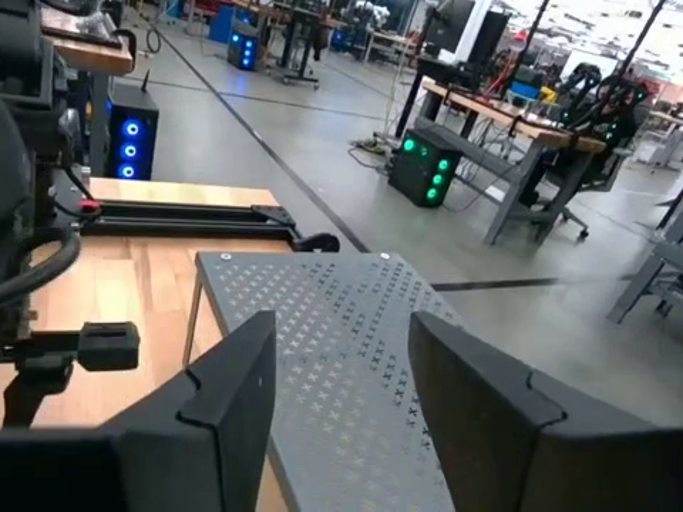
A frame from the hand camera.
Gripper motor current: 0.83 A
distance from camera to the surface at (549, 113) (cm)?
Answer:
333
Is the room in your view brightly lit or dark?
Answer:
Brightly lit
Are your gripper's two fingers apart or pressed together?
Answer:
Apart
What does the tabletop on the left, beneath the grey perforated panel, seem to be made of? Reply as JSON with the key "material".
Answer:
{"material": "wood"}
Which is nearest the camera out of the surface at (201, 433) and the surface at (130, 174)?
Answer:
surface at (201, 433)
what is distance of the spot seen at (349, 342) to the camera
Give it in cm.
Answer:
35
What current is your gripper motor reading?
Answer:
0.83 A
